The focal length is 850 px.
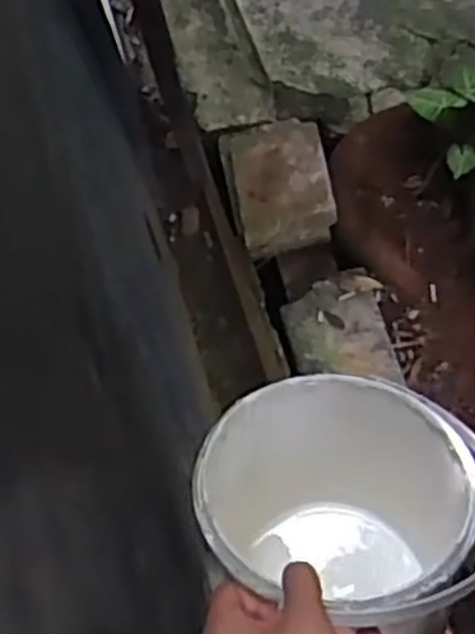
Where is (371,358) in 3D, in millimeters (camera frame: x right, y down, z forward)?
(274, 82, 1746)

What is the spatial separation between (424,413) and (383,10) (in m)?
1.778

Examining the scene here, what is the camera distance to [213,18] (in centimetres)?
206.5

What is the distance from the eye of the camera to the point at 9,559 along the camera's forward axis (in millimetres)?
315

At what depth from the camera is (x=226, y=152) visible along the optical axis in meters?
1.860

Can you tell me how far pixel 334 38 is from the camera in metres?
2.067

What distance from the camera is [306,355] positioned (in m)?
1.760

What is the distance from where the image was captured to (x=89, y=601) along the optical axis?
42.3cm

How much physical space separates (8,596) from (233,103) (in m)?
1.763

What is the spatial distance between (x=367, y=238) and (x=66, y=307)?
124.0 cm

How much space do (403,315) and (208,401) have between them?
447 mm

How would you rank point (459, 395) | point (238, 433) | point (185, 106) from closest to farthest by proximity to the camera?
point (238, 433)
point (459, 395)
point (185, 106)

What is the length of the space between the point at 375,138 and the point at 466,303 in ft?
1.392

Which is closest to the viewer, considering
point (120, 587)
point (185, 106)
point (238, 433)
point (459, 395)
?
point (120, 587)

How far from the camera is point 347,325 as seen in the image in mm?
1766

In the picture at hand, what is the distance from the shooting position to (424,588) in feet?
1.666

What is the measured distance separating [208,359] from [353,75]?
2.648 feet

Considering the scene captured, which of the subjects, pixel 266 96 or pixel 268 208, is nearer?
pixel 268 208

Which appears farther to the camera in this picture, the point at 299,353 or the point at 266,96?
the point at 266,96

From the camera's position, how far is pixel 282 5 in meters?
2.112

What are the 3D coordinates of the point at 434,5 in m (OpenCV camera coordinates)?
(0.530, -0.836, 2.162)

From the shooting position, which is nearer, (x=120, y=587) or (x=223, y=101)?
(x=120, y=587)

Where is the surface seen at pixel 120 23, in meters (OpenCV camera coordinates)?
(-0.296, -0.735, 2.067)
